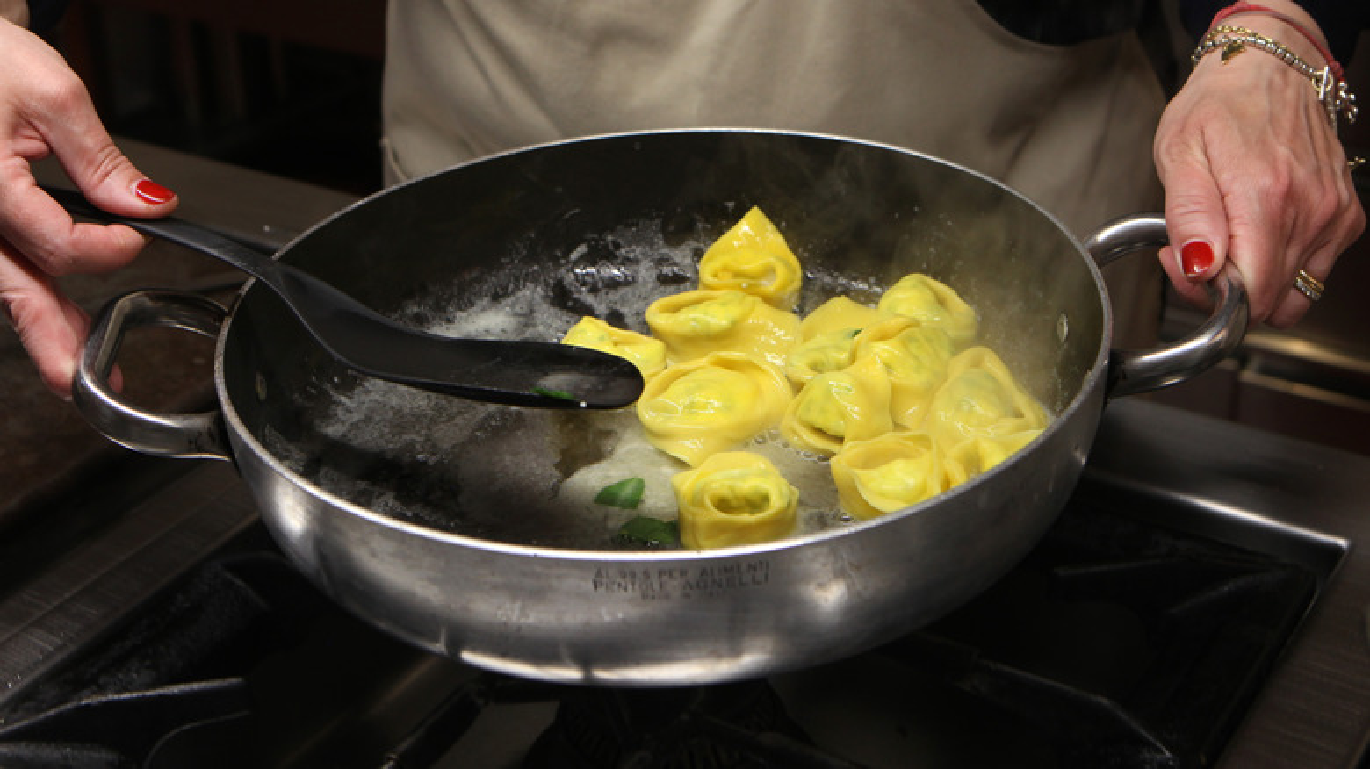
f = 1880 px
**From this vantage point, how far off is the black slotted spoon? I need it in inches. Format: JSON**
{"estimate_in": 26}

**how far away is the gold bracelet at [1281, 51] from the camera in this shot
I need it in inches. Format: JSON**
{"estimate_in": 29}

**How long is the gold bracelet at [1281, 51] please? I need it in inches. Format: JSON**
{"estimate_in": 3}

